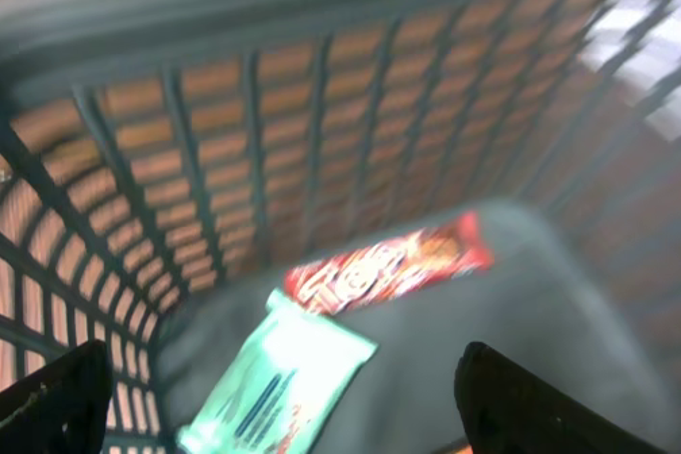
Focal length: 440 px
(1) What's the minimum gripper opening that fits around the red snack bar at pixel <369, 276>? A rough figure will do. Answer in a sentence.
Solution: The width of the red snack bar at pixel <369, 276> is 47 millimetres.
(2) Measure the red snack bar at pixel <369, 276> to the mint-green soft pack at pixel <283, 384>, straight line. A rough figure will do. Answer in a sentence.
Solution: The straight-line distance between the red snack bar at pixel <369, 276> and the mint-green soft pack at pixel <283, 384> is 108 millimetres.
